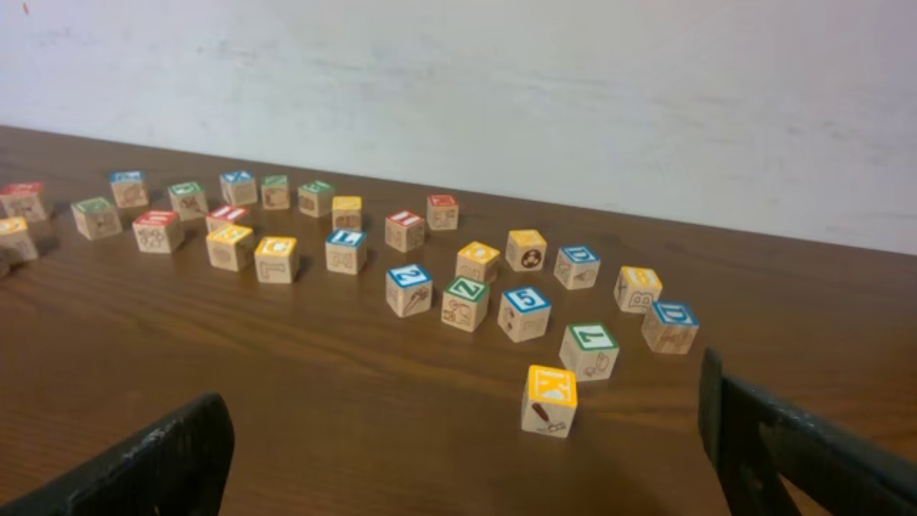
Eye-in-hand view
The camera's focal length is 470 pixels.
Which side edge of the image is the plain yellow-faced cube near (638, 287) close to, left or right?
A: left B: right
B

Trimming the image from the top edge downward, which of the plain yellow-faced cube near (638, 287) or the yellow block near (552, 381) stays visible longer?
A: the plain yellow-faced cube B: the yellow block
B

